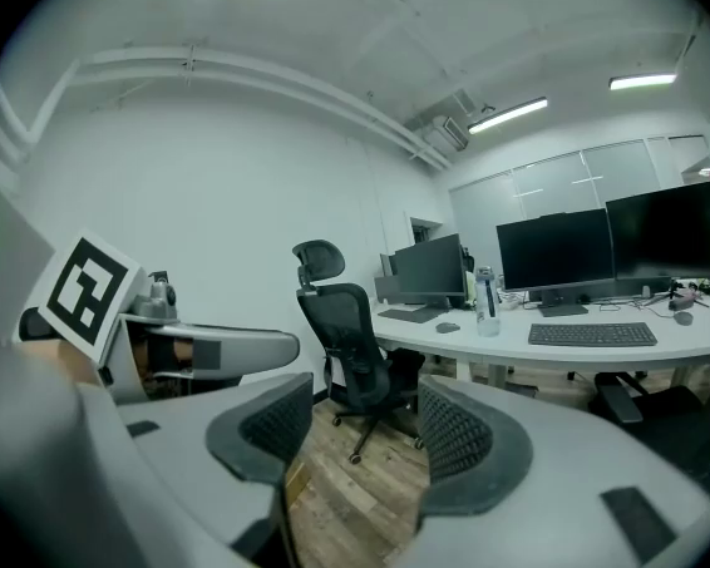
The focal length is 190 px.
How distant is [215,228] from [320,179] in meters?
1.09

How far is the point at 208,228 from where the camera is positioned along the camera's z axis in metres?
1.18

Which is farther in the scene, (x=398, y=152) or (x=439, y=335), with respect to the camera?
(x=398, y=152)

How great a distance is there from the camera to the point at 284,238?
1525 mm

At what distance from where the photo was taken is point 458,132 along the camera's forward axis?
7.624 ft

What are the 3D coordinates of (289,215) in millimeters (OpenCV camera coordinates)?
(-575, -598, 1562)

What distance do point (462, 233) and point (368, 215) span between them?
77.52 inches

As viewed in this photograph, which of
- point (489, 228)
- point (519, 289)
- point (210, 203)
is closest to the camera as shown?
point (519, 289)

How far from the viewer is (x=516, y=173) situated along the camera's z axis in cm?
211.9

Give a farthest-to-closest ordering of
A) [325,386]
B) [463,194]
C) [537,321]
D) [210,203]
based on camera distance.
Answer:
1. [463,194]
2. [325,386]
3. [210,203]
4. [537,321]

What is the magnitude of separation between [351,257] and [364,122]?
162.8cm

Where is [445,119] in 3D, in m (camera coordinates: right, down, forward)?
(1.301, -2.451, 2.097)

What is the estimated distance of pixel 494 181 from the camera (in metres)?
2.41

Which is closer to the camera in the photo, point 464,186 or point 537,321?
point 537,321

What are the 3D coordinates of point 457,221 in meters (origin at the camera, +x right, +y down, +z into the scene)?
(1.835, -1.147, 3.055)

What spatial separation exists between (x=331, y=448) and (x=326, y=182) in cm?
226.8

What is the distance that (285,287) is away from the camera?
4.927ft

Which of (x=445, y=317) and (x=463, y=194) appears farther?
(x=463, y=194)

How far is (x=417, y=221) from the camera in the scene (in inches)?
111.75

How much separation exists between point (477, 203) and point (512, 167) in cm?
84.3

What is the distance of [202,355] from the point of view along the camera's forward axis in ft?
0.32

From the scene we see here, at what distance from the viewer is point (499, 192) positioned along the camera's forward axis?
7.829 feet

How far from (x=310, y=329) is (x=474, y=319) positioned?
1266 millimetres
